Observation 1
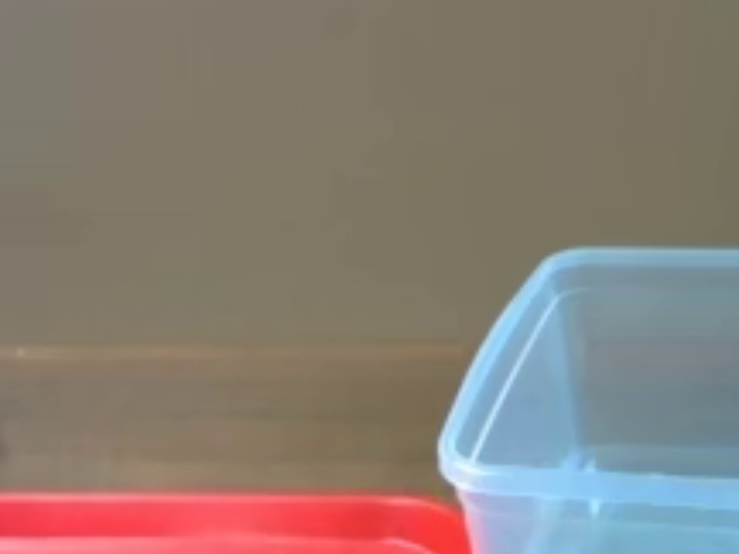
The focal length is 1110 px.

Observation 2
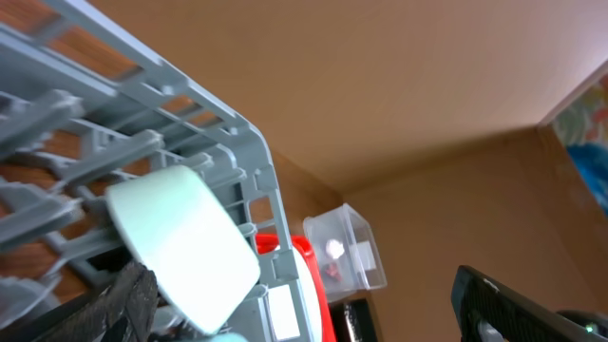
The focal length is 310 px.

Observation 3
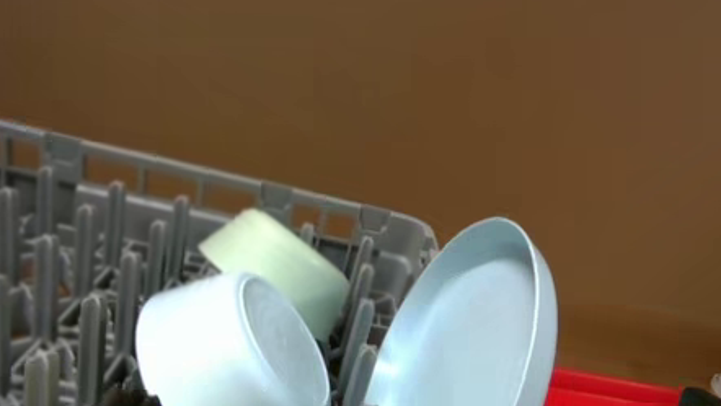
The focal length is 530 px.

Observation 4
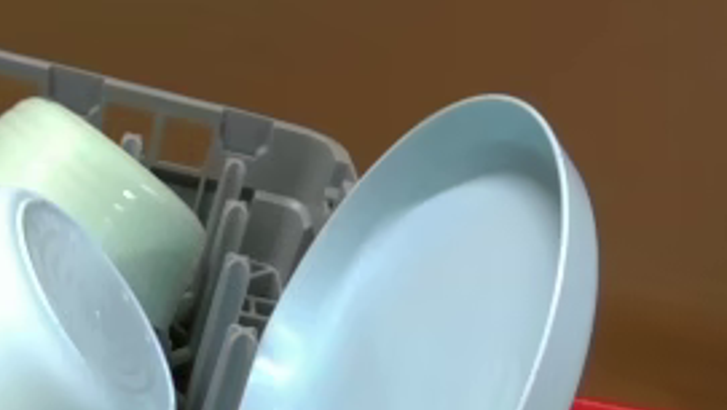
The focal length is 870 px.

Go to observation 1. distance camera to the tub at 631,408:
18.1 inches.
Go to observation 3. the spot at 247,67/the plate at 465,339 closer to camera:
The plate at 465,339.
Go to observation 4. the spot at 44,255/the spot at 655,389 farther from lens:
The spot at 655,389.
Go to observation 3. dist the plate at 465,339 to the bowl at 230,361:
5.6 inches.
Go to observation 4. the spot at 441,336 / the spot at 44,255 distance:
5.0 inches.
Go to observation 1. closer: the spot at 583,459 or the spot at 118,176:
The spot at 583,459.
